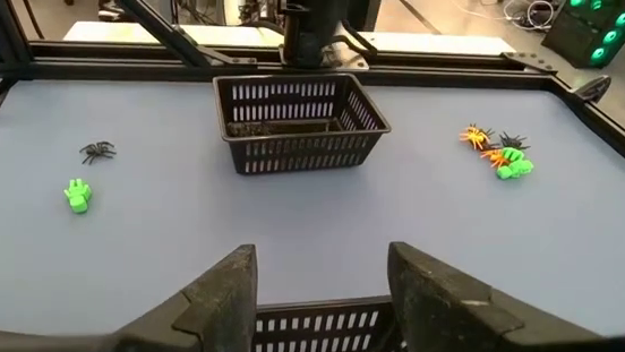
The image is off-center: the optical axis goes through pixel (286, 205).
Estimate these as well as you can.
Using camera axes x right, y down, z forward, what displacement in cm would take the gripper's fingertips to the orange spider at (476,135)?
Answer:
(21.2, -9.9, 31.9)
